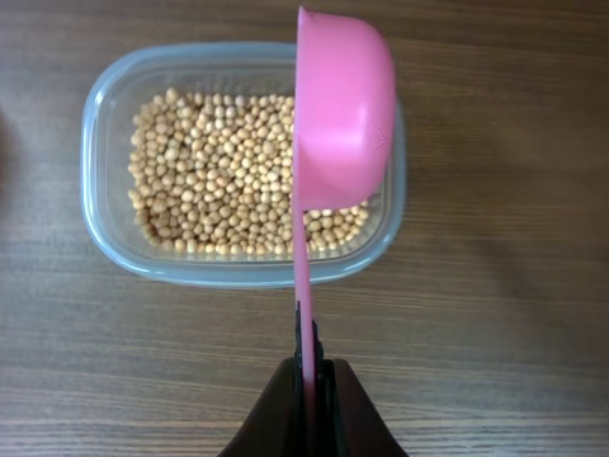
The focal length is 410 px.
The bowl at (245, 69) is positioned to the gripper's left.
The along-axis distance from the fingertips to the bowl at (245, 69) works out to 16 centimeters.
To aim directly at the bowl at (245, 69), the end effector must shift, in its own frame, up.
